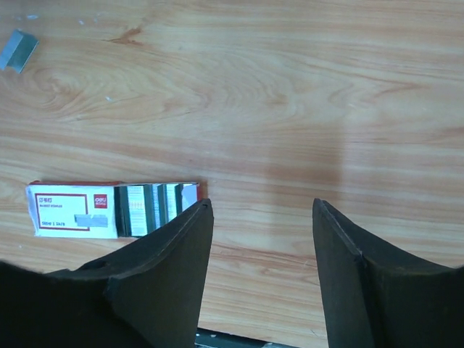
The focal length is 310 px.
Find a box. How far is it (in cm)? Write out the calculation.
Location: (76, 209)
Endpoints: (113, 182), (113, 238)
Span in the image = 238 − 182 = 56 px
Physical span ≈ 3.9 cm
Depth = focal length × physical span / span in the image = 310 × 3.9 / 56 = 21.6 cm
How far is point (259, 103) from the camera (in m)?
0.201
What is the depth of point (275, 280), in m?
0.216
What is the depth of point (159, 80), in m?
0.209
